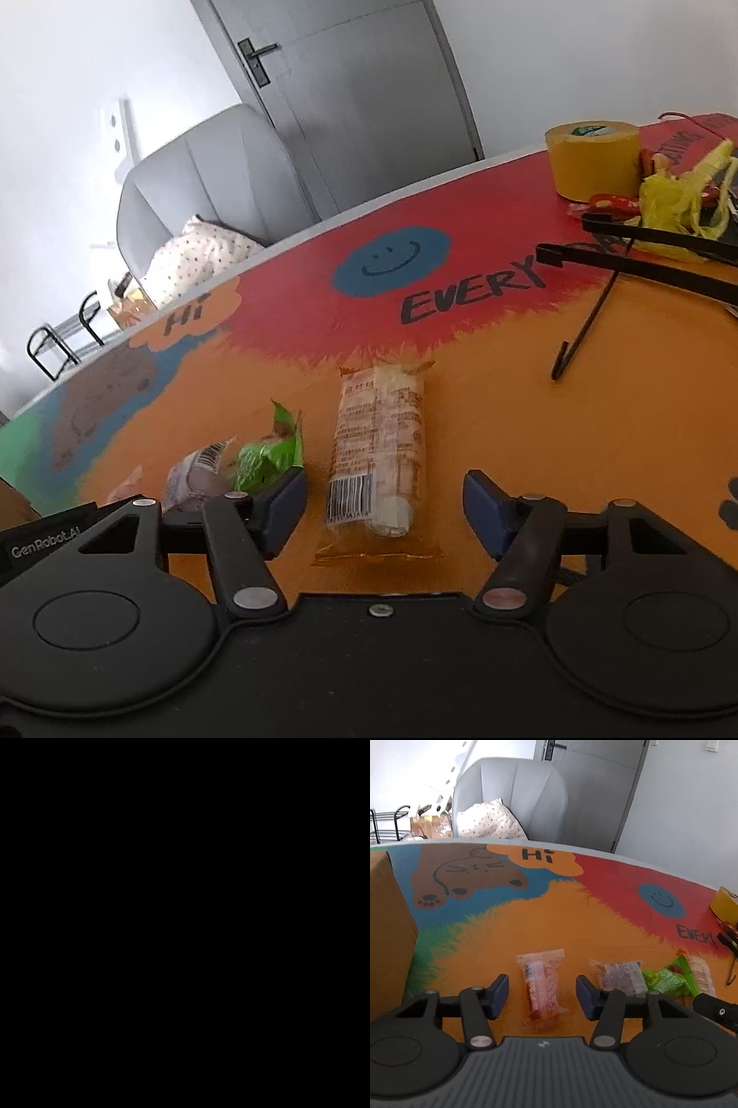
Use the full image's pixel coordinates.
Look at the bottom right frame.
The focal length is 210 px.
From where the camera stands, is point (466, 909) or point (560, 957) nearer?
point (560, 957)

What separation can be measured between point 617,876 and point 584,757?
5.077ft

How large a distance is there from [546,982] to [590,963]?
5.9cm

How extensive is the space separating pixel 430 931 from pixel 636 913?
251mm

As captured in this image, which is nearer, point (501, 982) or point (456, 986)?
point (501, 982)

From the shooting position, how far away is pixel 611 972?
0.544ft

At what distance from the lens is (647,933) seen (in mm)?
247

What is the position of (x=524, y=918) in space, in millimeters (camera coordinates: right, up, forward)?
(-30, 6, 223)

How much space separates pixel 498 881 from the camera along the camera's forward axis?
0.264 meters

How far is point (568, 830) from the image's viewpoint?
173.7 cm

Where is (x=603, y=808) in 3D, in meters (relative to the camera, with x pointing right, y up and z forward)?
(0.436, 0.995, 1.584)

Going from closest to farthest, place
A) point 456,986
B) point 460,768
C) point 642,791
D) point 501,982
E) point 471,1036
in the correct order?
point 471,1036 → point 501,982 → point 456,986 → point 460,768 → point 642,791

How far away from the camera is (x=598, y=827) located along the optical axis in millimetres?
1716

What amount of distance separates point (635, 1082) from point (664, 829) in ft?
4.664

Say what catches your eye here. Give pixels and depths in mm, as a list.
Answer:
- dark brownish cake (622, 976): 161 mm

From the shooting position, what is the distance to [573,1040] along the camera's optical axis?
6.0 centimetres

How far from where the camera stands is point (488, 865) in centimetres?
28.8

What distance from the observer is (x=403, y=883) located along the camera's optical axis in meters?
0.227
